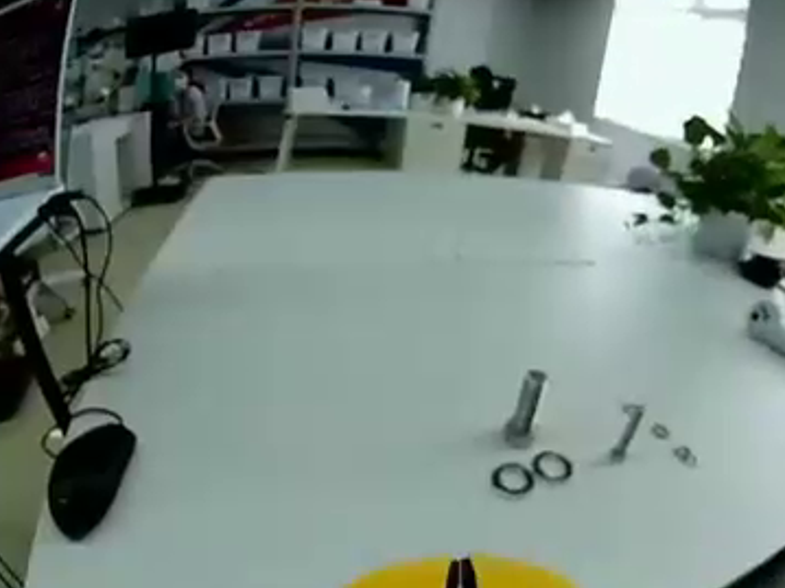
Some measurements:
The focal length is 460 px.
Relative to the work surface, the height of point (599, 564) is 0.0 inches.
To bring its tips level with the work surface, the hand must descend 6.7 inches.
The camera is 11.1 inches above the work surface.
